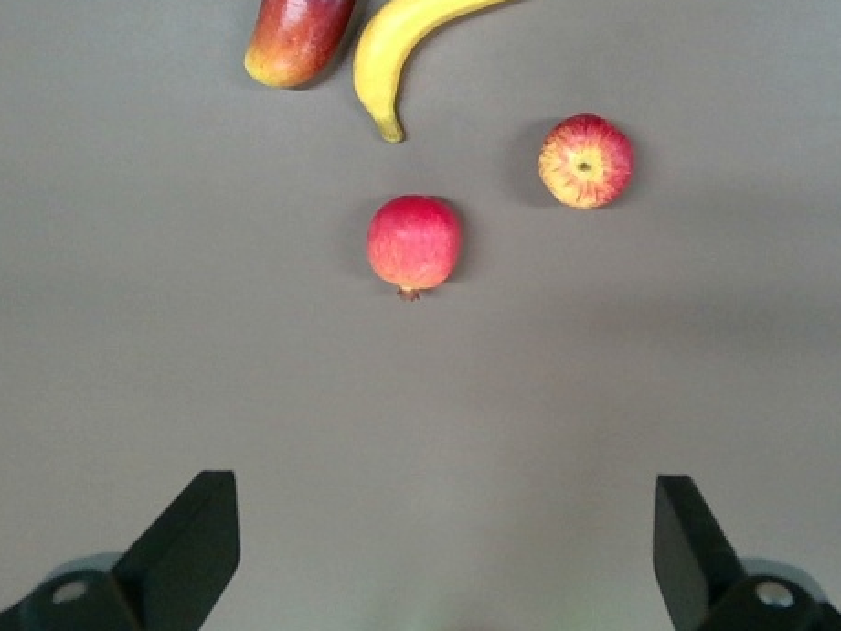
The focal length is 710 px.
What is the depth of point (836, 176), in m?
0.597
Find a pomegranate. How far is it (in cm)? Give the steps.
Position in the image: (414, 235)
Edges: (368, 247), (459, 247)
Apparent size = 459 - 368 = 91 px
Physical size ≈ 7.4 cm
Depth = focal length · physical size / apparent size = 710 · 7.4 / 91 = 57.7 cm
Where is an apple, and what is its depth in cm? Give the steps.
Position in the image: (587, 154)
Edges: (553, 128), (618, 194)
Apparent size = √((618 - 553)² + (194 - 128)²) = 93 px
Physical size ≈ 7.2 cm
Depth = focal length · physical size / apparent size = 710 · 7.2 / 93 = 55.0 cm
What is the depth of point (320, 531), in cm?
69.3
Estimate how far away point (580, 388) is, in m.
0.647
